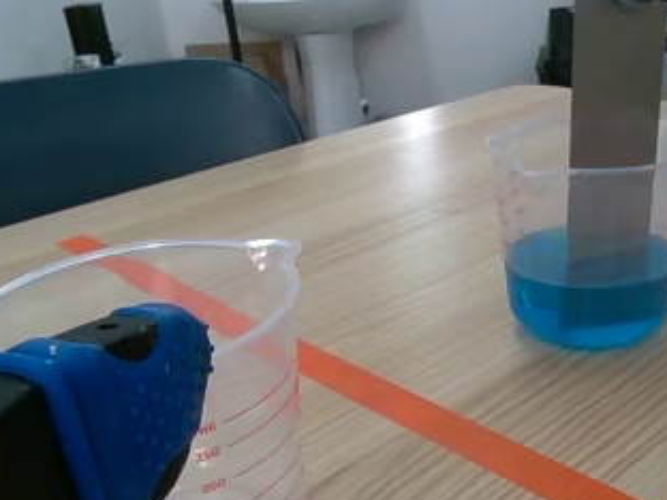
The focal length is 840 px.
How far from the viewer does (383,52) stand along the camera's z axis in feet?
8.746

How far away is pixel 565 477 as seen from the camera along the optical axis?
27.8cm

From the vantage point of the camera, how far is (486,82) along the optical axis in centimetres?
266.8

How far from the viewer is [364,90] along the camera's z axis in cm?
271.1

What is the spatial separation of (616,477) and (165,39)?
2.647 metres

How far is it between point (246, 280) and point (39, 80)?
541 millimetres

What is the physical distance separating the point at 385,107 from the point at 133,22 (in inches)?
30.45

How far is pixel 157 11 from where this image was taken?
8.916 ft

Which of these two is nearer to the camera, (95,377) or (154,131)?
(95,377)

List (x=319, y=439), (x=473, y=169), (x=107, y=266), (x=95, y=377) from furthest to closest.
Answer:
(x=473, y=169), (x=319, y=439), (x=107, y=266), (x=95, y=377)

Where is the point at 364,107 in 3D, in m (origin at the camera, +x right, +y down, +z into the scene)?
(0.105, -0.437, 2.711)

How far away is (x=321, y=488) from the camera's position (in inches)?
11.48

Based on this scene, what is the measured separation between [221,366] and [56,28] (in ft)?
8.083

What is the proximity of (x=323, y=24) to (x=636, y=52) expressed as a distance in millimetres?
2119

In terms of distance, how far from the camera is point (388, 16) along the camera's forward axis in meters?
2.428

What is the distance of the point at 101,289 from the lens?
0.900ft

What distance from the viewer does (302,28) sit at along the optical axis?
2.388m

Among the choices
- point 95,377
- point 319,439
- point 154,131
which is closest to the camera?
point 95,377

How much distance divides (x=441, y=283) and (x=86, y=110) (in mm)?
411

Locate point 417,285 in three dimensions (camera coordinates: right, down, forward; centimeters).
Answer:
(4.5, 1.9, 44.7)

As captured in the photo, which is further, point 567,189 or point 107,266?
point 567,189

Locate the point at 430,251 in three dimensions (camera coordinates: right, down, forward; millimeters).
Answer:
(57, 1, 492)

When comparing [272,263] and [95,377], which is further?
[272,263]
